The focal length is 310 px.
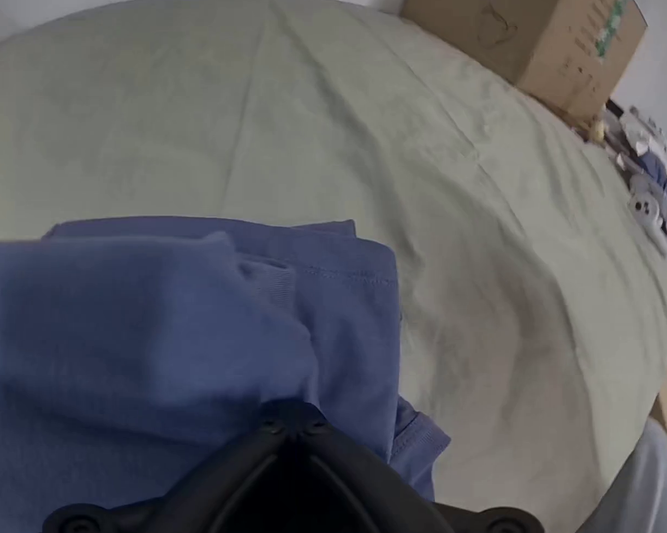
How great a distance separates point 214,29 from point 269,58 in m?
0.16

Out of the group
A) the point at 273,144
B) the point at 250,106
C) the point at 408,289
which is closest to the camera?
the point at 408,289

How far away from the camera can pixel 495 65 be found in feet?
2.07

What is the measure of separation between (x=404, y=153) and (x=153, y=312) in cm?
20.1

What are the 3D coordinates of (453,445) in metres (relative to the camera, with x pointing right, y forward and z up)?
(0.054, 0.114, -0.076)

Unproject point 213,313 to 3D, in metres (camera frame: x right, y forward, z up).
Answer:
(-0.043, 0.104, -0.017)

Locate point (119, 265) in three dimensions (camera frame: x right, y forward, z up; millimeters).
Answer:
(-80, 98, 1)

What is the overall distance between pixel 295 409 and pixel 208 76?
0.29 metres

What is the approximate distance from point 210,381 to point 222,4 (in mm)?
759

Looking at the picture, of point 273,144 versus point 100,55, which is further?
point 100,55

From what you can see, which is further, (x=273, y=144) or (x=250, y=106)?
(x=250, y=106)

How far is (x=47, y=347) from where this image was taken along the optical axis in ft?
0.27

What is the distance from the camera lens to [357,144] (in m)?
0.21

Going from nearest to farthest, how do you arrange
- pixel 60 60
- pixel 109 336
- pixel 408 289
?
pixel 109 336
pixel 408 289
pixel 60 60

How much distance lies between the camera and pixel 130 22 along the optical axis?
0.35m

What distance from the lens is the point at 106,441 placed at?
82mm

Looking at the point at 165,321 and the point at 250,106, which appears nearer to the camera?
the point at 165,321

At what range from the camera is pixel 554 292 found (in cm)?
18.4

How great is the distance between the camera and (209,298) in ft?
0.35

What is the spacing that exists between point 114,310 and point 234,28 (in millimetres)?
464

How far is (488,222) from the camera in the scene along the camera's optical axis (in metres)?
0.20

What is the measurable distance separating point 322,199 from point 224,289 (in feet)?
0.28

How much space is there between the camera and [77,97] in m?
0.19
